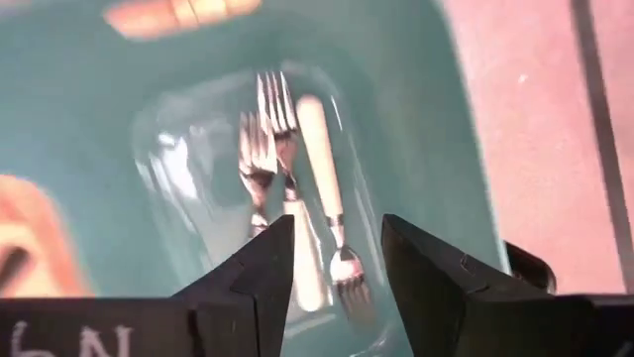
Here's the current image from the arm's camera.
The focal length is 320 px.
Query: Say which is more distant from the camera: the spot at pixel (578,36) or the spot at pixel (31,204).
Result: the spot at pixel (578,36)
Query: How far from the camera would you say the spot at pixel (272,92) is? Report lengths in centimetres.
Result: That's 23.0 cm.
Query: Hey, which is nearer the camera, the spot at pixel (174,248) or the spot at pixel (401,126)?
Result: The closer one is the spot at pixel (401,126).
